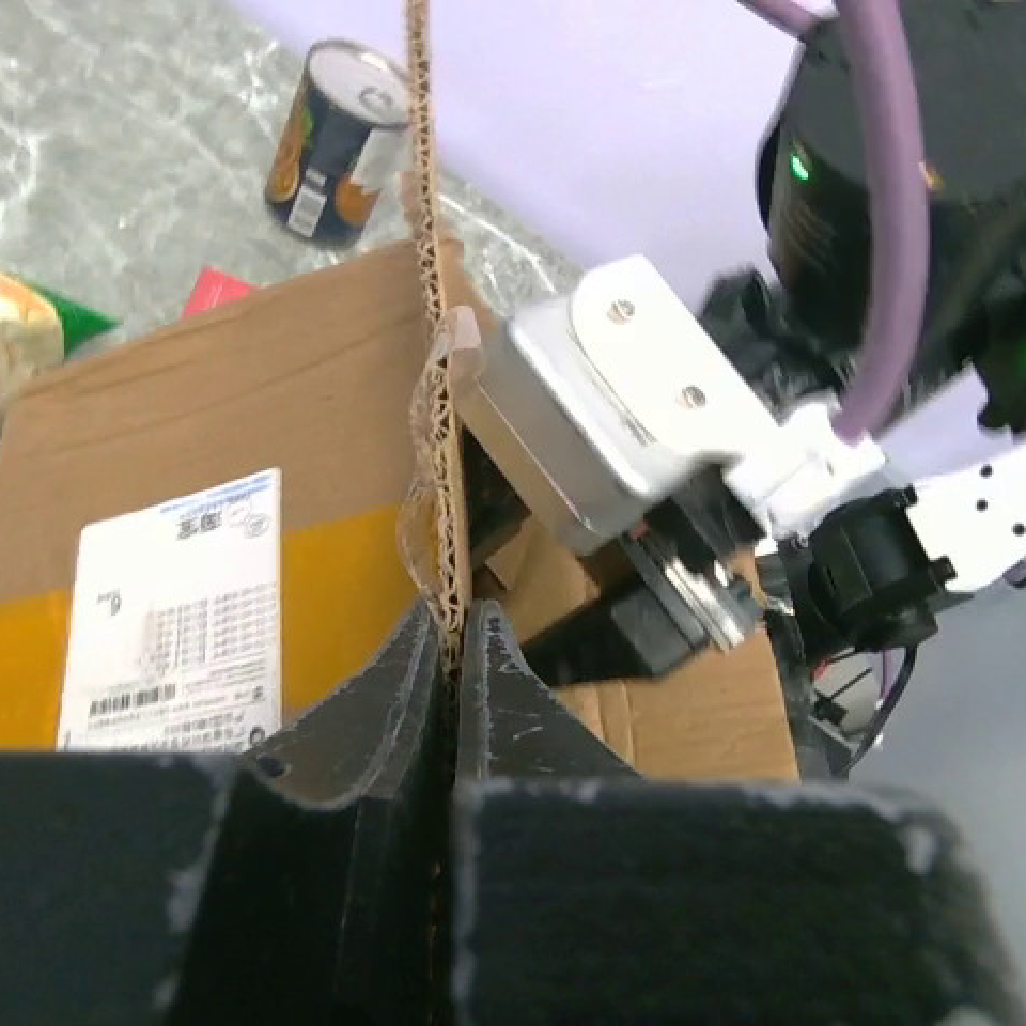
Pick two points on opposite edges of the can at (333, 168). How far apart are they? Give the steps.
Actual size: about 12.5 cm
Edge pixels: (310, 241), (372, 52)
Size in the image = sqrt((372 - 310)^2 + (241 - 52)^2) = 199 px
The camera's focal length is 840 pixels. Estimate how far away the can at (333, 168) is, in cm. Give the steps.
Distance = focal length * actual size / size in the image = 840 * 12.5 / 199 = 52.8 cm
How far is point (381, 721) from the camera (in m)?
0.089
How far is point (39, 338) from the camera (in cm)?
38.8
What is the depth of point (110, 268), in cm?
49.4
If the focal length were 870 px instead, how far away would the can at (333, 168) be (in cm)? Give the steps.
Distance = focal length * actual size / size in the image = 870 * 12.5 / 199 = 54.6 cm
